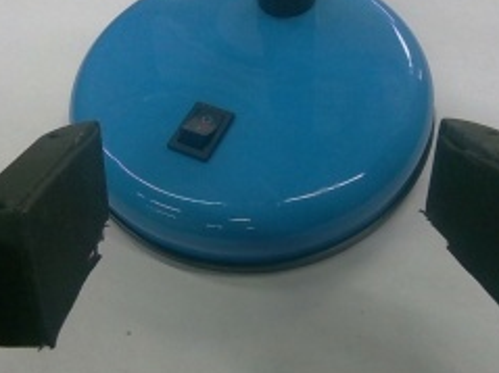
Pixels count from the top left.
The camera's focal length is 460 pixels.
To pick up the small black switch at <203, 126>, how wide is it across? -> Just about 1.4 cm.
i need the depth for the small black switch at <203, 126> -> It's 15.3 cm away.
